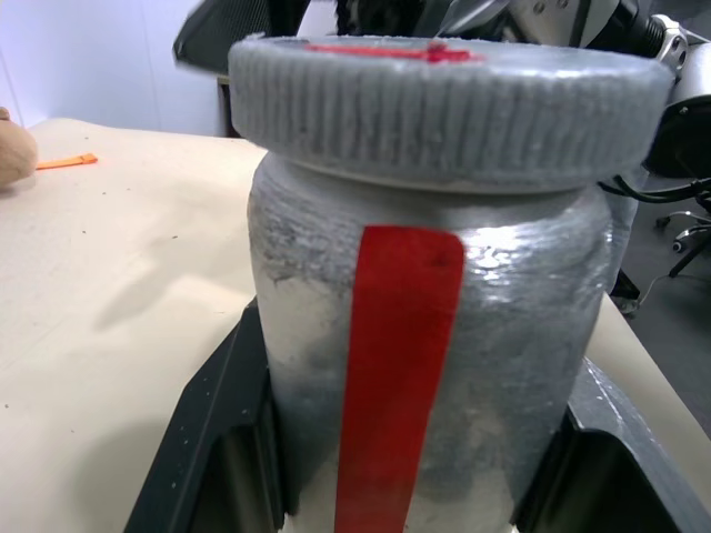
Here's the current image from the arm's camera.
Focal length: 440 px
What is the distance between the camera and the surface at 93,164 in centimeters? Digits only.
49.5
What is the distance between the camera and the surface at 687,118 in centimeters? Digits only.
26.8
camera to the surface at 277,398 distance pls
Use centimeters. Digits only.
6.2
